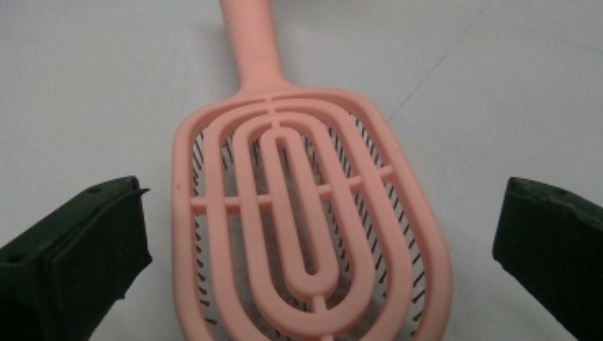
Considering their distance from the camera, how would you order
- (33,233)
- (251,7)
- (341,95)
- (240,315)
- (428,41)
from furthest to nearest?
(428,41) → (251,7) → (341,95) → (240,315) → (33,233)

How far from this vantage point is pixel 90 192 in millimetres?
77

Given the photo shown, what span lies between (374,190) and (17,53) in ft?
0.738

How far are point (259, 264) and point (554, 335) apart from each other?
3.92 inches

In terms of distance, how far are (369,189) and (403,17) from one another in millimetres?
176

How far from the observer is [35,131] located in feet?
0.543

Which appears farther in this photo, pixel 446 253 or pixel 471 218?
pixel 471 218

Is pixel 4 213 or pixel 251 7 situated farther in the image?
pixel 251 7

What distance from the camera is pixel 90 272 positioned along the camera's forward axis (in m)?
0.065

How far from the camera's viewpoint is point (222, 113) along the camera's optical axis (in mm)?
139

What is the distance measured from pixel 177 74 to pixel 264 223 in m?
0.122

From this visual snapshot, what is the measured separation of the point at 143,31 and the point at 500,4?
0.793ft

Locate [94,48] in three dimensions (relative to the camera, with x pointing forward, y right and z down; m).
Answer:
(0.209, -0.124, -0.073)

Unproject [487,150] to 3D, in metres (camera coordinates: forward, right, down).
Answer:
(0.167, 0.086, -0.009)

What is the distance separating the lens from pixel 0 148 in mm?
159

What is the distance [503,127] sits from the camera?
17.7 cm

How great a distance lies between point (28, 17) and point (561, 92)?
0.325 m

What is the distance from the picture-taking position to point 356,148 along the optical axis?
0.387 ft

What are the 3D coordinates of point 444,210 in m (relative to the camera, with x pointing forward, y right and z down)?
(0.145, 0.058, 0.016)

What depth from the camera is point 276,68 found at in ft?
0.525

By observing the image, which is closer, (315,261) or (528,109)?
(315,261)

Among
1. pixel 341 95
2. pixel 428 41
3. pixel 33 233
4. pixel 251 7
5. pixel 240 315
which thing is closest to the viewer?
pixel 33 233

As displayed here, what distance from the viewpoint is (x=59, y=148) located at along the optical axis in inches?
6.30
